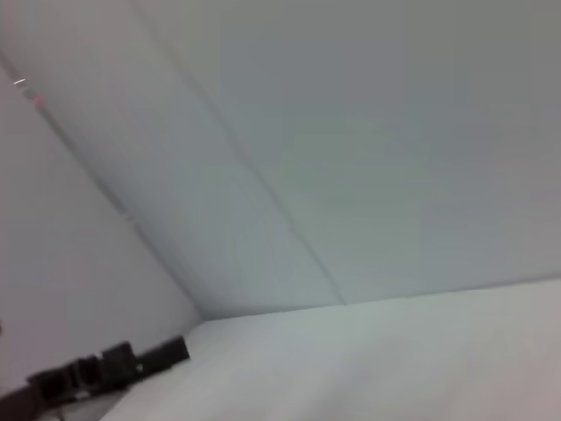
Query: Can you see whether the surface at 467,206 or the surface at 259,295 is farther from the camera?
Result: the surface at 259,295
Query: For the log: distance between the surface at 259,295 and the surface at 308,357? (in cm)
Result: 19.7 cm
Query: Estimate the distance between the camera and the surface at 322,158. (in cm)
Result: 57.9 cm
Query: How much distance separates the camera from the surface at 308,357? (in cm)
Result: 64.5 cm
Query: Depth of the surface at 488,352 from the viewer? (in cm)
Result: 46.4 cm
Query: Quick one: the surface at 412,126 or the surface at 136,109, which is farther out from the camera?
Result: the surface at 136,109
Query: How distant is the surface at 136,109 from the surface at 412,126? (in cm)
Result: 38.0 cm
